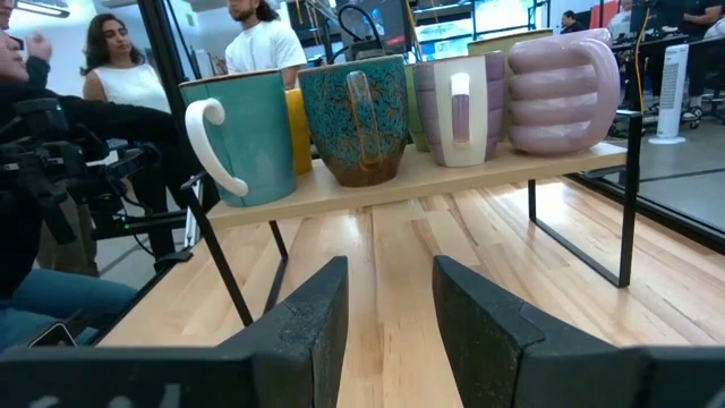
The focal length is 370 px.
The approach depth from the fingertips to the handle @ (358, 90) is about 0.220m.
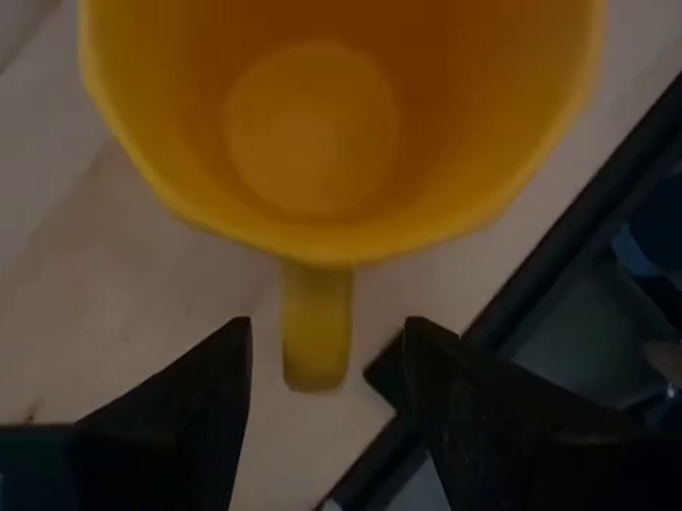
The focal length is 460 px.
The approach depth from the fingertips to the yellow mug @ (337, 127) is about 0.087m.
